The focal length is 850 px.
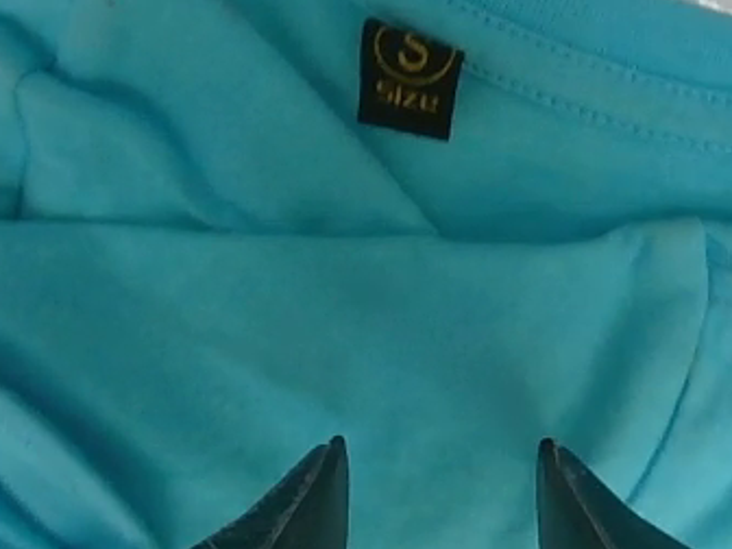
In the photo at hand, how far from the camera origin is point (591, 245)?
0.481 feet

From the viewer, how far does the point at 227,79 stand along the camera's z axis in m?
0.154

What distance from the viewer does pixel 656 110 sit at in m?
0.138

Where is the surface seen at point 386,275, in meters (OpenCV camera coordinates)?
(0.004, 0.000, 0.157)

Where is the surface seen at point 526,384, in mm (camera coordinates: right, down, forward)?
(30, 20, 156)

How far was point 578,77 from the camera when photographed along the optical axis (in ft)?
0.455

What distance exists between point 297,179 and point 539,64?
0.155ft

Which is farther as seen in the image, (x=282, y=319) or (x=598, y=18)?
(x=282, y=319)

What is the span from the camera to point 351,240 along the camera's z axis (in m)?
0.157

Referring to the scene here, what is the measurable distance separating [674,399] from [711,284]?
0.073ft

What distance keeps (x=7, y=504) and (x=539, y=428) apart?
0.377ft

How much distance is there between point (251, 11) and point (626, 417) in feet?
0.321

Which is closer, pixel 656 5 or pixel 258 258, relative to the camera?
pixel 656 5

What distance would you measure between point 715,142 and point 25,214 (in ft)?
0.417

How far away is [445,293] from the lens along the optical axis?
0.510 feet

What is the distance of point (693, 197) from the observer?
0.470 feet

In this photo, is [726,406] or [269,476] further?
[269,476]

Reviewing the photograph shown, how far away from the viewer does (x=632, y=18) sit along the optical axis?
0.441 ft

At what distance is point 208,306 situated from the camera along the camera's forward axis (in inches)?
6.48

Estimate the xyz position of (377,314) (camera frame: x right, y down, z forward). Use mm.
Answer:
(2, 8, 159)

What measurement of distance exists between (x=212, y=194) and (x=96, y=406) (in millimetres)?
50
